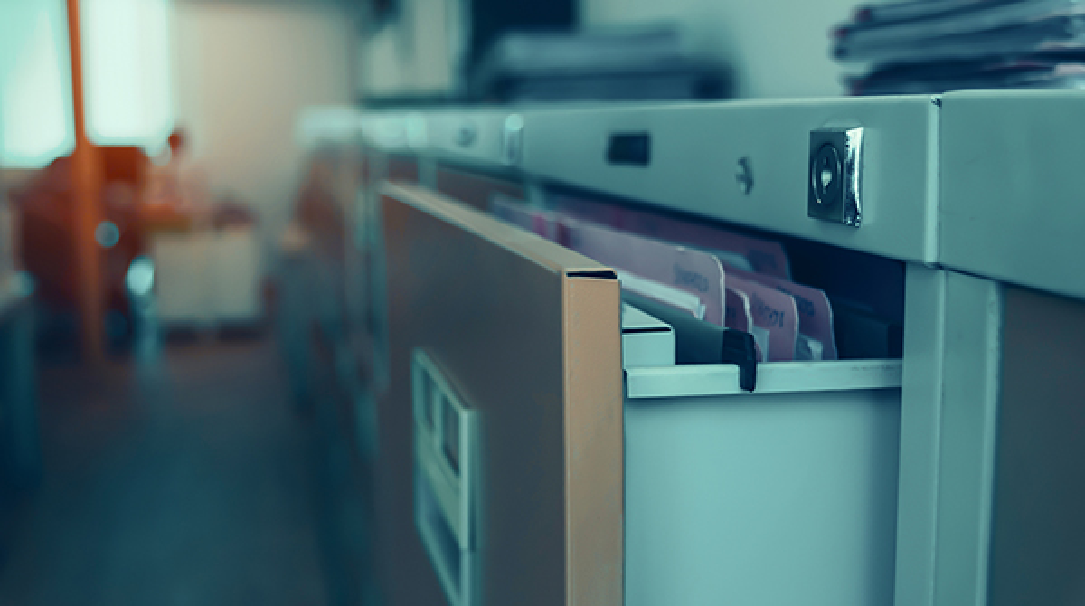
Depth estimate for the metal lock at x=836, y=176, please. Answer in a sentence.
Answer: The metal lock at x=836, y=176 is at a depth of 24.7 inches.
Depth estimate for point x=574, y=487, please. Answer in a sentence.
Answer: Point x=574, y=487 is at a depth of 23.7 inches.
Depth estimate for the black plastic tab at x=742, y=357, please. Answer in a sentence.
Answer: The black plastic tab at x=742, y=357 is at a depth of 24.7 inches.
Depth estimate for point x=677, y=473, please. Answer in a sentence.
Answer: Point x=677, y=473 is at a depth of 25.4 inches.
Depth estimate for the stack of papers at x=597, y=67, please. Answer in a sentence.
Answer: The stack of papers at x=597, y=67 is at a depth of 58.5 inches.
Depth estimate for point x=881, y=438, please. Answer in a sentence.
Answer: Point x=881, y=438 is at a depth of 25.6 inches.
